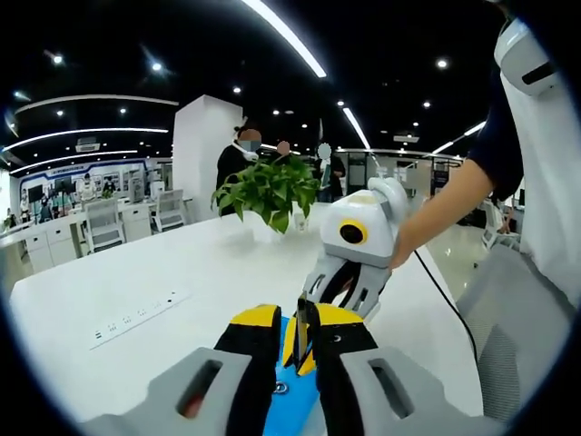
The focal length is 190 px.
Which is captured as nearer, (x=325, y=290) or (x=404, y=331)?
(x=325, y=290)

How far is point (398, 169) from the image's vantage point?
4911 mm

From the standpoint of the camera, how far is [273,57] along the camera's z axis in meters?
2.118

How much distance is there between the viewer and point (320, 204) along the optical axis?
67.49 inches

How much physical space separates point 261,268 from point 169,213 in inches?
97.45

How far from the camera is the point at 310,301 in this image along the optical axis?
0.580ft

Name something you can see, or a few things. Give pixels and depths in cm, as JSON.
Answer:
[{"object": "potted plant", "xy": [272, 192], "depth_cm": 61.5}, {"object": "tweezers", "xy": [303, 332], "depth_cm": 13.9}]

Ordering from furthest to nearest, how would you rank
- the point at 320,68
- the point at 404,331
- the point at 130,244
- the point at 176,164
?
the point at 176,164 → the point at 320,68 → the point at 130,244 → the point at 404,331

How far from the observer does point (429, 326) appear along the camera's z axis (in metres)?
0.243

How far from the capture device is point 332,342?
0.063 metres

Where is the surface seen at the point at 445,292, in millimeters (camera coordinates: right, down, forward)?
(362, 177, 326)

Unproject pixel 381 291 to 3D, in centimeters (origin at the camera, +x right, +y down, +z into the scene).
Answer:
(8.6, 7.1, 16.4)

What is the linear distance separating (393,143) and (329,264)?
5.989 meters

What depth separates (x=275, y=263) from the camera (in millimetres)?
551

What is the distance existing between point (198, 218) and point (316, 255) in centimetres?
282.9

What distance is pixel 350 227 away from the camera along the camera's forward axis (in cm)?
16.4

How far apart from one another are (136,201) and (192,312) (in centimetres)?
315.8

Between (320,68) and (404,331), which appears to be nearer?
(404,331)
